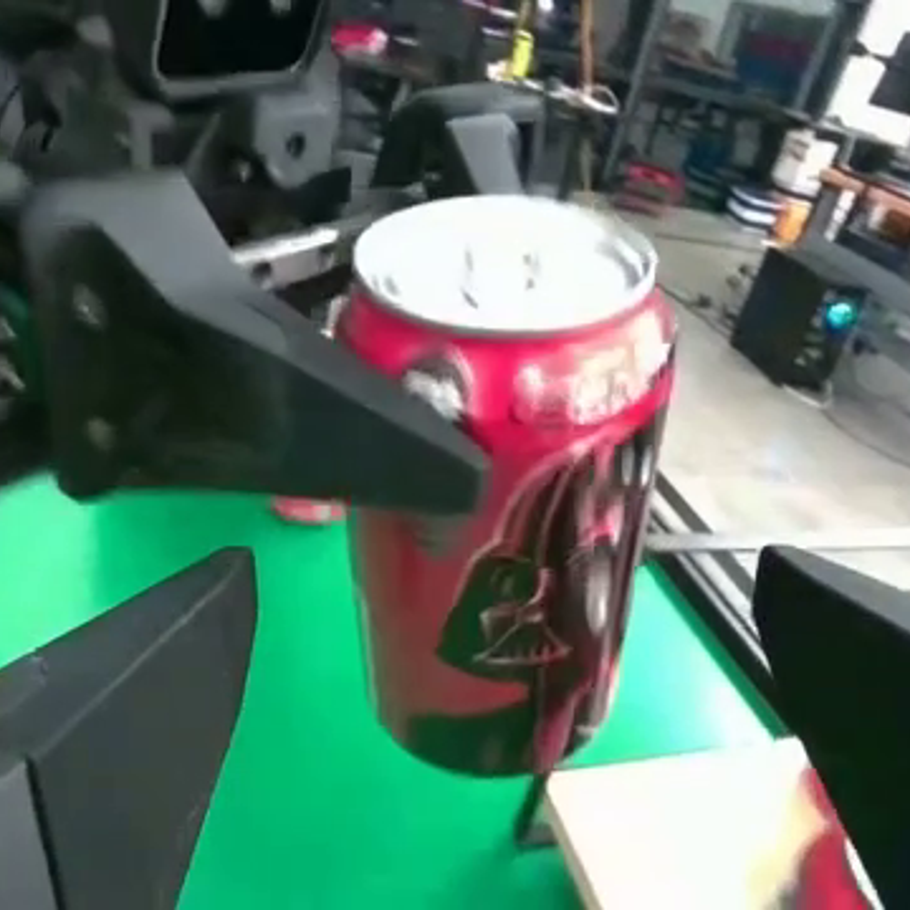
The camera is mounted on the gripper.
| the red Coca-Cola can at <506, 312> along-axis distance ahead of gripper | 0.036 m |
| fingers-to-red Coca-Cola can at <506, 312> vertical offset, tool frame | up 0.030 m |
